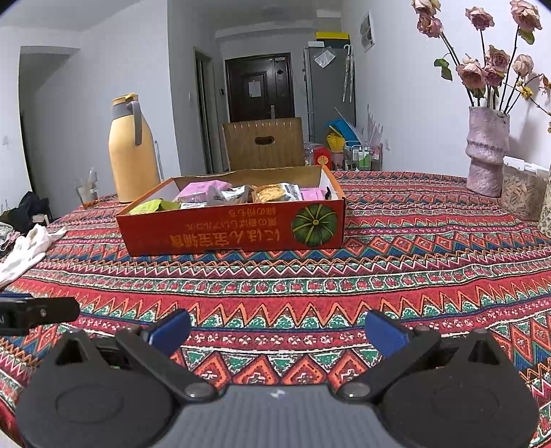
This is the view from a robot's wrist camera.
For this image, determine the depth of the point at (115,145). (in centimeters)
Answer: 62.3 centimeters
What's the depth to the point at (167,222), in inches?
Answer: 13.5 inches
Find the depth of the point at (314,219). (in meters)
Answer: 0.333 meters
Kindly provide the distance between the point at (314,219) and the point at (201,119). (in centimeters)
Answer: 373.3 centimeters
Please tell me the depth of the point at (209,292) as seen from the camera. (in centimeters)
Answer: 28.0 centimeters
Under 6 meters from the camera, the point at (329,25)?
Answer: yes
